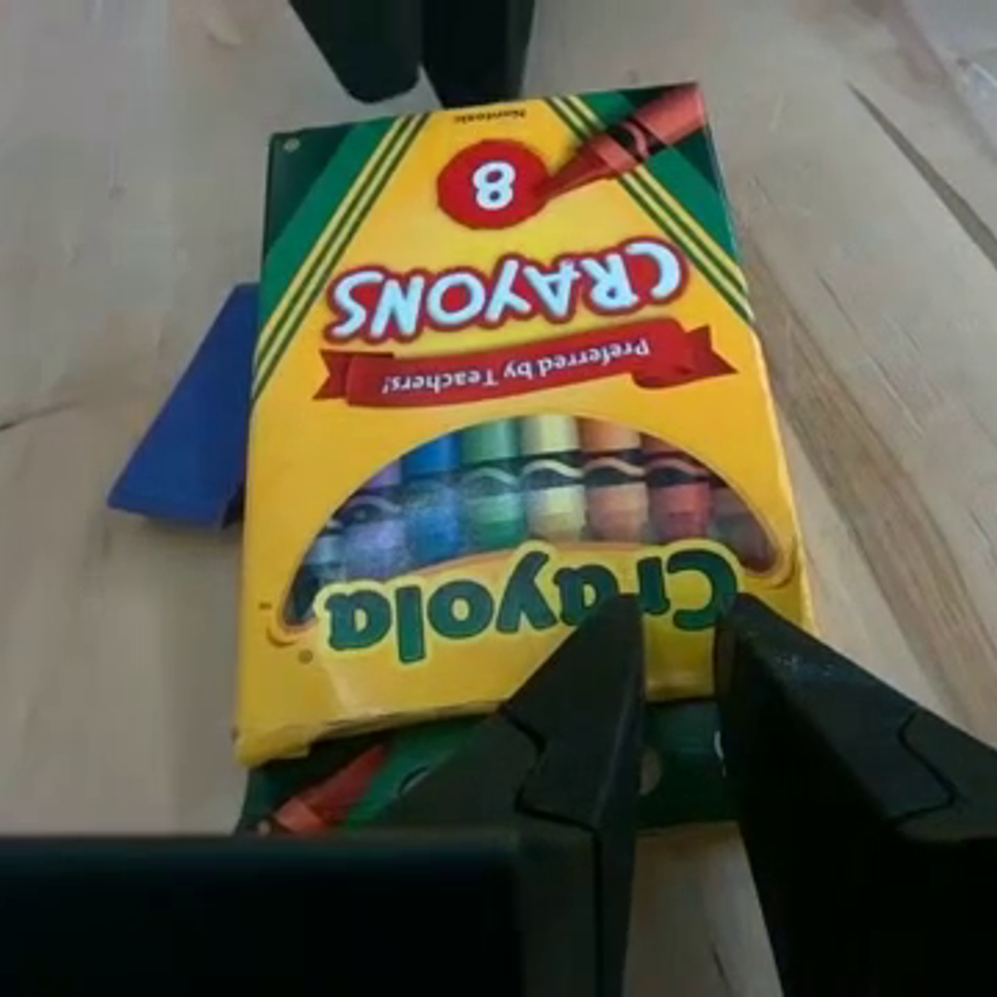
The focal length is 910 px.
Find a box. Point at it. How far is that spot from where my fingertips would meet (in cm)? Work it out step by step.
Where the fingertips would meet: at (699, 651), depth ≈ 10.9 cm
Box: at (513, 466), depth ≈ 10.5 cm
Ahead = object depth − fingertip depth = 10.5 − 10.9 = -0.4 cm
Right of the fingertips ≈ -2.2 cm
Down from the fingertips ≈ -2.2 cm
Straight-line distance = √(ahead² + right² + down²) = √((-0.4)² + (-2.2)² + (-2.2)²) = 3.1 cm
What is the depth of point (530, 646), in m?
0.10
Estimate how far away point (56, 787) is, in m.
0.10
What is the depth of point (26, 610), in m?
0.11
